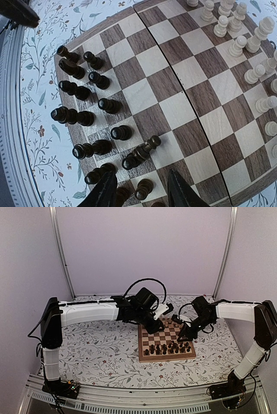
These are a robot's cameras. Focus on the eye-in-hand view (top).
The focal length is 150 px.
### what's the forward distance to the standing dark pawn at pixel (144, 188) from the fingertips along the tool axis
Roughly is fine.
1 cm

